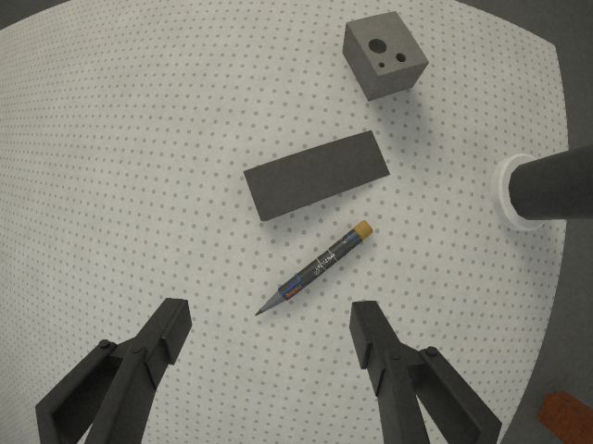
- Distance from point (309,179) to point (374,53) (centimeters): 14.0
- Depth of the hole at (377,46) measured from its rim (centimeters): 0.9
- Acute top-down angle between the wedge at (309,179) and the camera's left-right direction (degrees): 21
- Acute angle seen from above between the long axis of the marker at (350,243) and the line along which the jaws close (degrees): 39
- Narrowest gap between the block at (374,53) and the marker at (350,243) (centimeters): 13.0
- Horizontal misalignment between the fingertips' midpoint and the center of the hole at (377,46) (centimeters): 23.0
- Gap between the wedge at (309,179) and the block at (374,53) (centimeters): 3.3
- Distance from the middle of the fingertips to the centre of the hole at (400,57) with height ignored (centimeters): 22.8
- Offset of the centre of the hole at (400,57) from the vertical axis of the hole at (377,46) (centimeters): 2.5
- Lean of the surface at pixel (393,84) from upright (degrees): 0
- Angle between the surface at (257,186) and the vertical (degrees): 81
